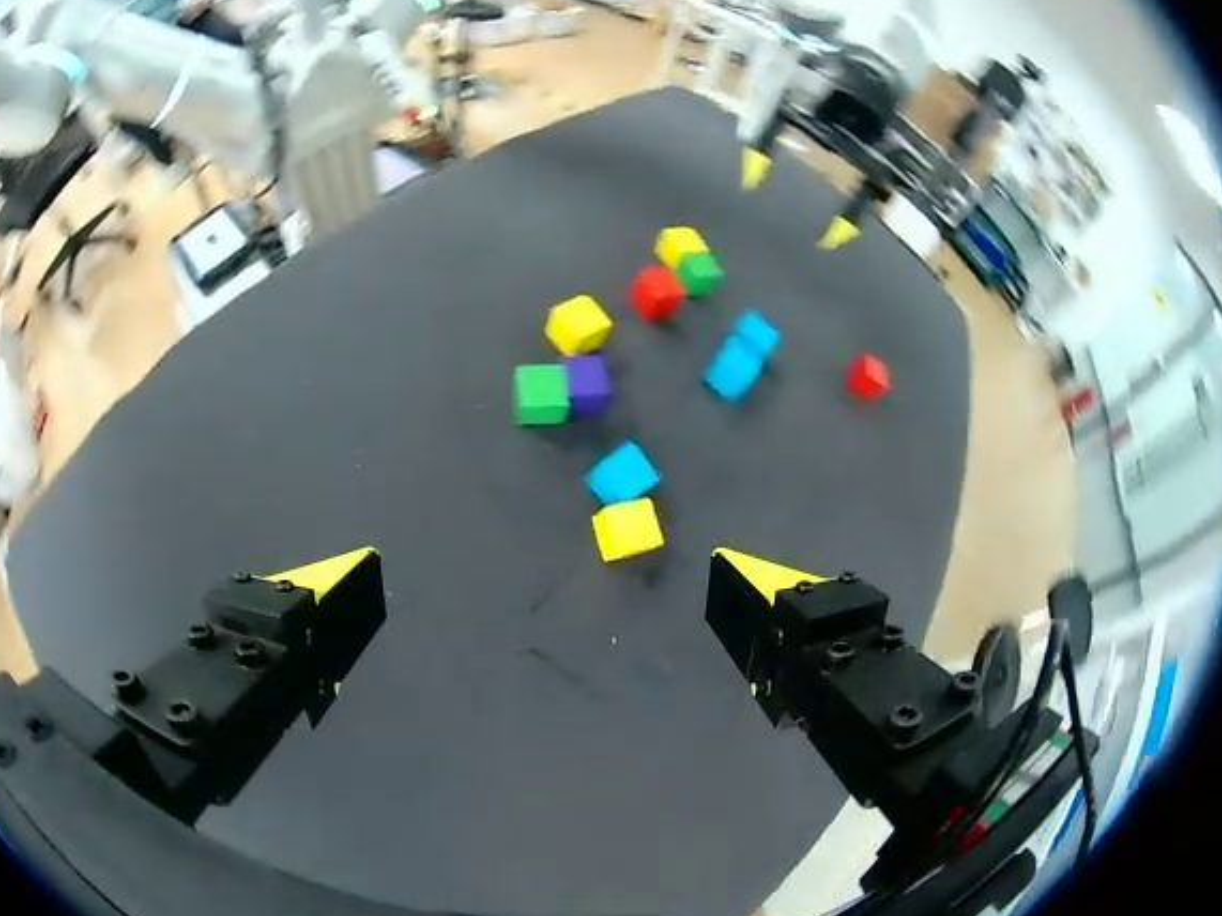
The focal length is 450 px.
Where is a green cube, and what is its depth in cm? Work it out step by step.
Pixel: (540, 382)
Endpoints: (542, 364), (542, 424)
Apparent size = 424 - 364 = 60 px
True size: about 3.9 cm
Depth = focal length * true size / apparent size = 450 * 3.9 / 60 = 29.2 cm
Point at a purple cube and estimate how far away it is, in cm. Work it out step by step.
Pixel: (587, 375)
Endpoints: (584, 355), (594, 414)
Apparent size = sqrt((594 - 584)^2 + (414 - 355)^2) = 60 px
True size: about 4.1 cm
Depth = focal length * true size / apparent size = 450 * 4.1 / 60 = 30.7 cm
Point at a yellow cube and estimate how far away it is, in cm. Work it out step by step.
Pixel: (625, 525)
Endpoints: (595, 537), (658, 521)
Apparent size = sqrt((658 - 595)^2 + (537 - 521)^2) = 65 px
True size: about 4.0 cm
Depth = focal length * true size / apparent size = 450 * 4.0 / 65 = 27.7 cm
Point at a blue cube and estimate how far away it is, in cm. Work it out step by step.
Pixel: (625, 476)
Endpoints: (597, 496), (647, 459)
Apparent size = sqrt((647 - 597)^2 + (496 - 459)^2) = 62 px
True size: about 3.9 cm
Depth = focal length * true size / apparent size = 450 * 3.9 / 62 = 28.3 cm
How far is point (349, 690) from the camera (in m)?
0.208
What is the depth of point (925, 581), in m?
0.311
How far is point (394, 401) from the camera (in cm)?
29.8
